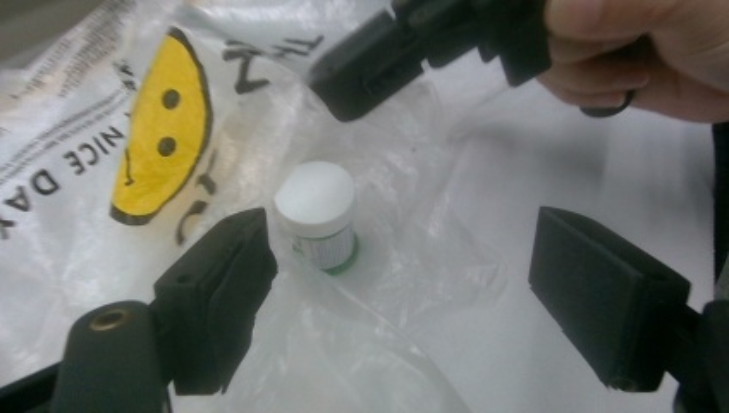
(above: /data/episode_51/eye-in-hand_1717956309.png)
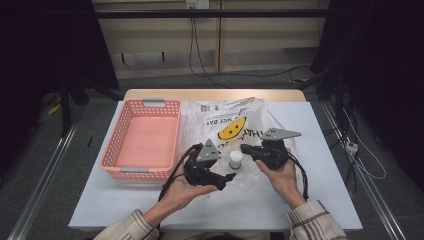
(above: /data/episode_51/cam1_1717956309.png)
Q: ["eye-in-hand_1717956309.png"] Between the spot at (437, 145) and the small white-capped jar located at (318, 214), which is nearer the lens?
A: Going with the small white-capped jar located at (318, 214).
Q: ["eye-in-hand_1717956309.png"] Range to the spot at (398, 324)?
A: Somewhere near 7.9 inches.
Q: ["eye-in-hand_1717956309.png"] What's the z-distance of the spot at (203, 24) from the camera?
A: It's about 8.6 inches away.
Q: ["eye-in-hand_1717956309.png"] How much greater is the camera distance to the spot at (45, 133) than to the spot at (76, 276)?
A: 1.6 inches farther.
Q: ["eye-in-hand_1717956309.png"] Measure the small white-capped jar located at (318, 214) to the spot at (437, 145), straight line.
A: Approximately 5.6 inches.
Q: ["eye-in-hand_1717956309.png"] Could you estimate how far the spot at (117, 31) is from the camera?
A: Its depth is about 11.6 inches.
